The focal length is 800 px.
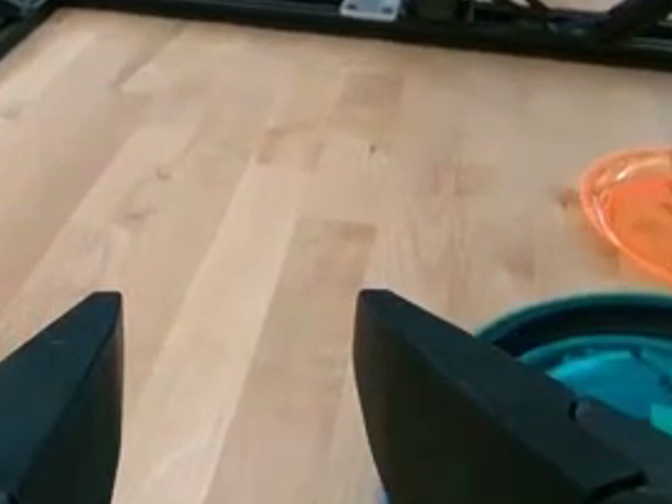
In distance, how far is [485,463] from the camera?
0.076 metres

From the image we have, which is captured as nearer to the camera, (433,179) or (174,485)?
(174,485)

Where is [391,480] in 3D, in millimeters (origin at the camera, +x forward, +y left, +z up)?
(97, -6, -26)

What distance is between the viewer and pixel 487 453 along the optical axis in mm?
76

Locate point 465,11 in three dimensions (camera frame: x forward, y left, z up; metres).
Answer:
(0.758, -0.114, 0.220)

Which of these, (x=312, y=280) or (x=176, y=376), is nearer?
(x=176, y=376)

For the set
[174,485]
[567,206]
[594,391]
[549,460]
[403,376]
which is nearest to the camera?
[549,460]

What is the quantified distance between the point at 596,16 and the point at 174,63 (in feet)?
1.238

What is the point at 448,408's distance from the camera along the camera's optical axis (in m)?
0.083

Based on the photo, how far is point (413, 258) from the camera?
1.655 ft

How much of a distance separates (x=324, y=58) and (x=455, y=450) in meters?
0.659

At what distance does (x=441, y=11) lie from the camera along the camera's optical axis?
749mm

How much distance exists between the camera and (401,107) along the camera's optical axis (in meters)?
0.653

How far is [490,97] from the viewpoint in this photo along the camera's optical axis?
0.679 meters

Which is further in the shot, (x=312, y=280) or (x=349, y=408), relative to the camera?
(x=312, y=280)

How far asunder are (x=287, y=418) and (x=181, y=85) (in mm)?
357

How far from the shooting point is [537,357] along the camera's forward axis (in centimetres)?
39.3

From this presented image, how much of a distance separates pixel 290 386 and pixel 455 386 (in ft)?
1.095

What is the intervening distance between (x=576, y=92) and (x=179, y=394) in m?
0.453

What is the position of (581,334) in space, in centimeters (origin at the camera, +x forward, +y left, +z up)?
(40.5, -11.0, -3.7)

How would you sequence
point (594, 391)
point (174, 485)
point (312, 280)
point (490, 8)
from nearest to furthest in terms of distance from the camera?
1. point (174, 485)
2. point (594, 391)
3. point (312, 280)
4. point (490, 8)

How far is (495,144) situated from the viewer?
2.030 ft
